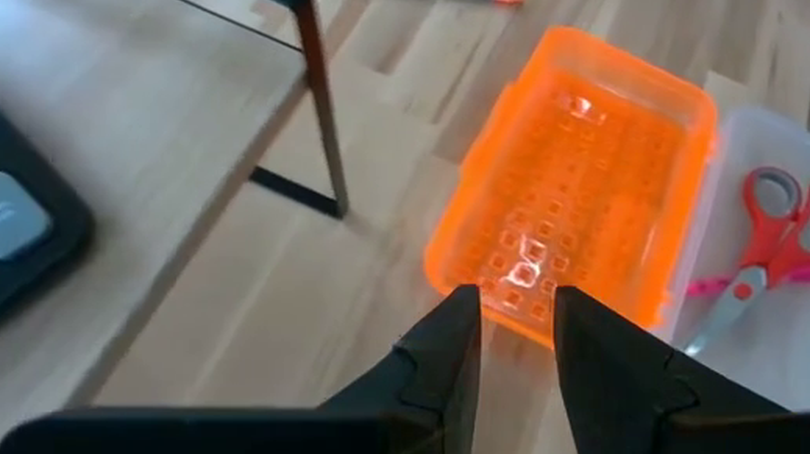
> Would light from a torch held at the orange lid have to travel right or left across the picture to reach the scissors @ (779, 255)?
Right.
> If this photo is mirrored horizontally, which side of the orange lid will the scissors be on, left or right?
Left.
